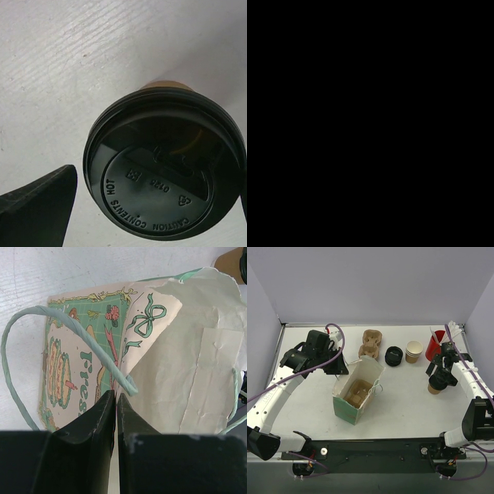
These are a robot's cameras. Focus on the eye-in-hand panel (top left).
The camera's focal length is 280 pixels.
Question: Tell the distance of the fingers tips to the black lid at (164, 163). Roughly is fine. Reply in plain English.
Answer: The black lid at (164, 163) lies roughly 1 cm from the fingertips.

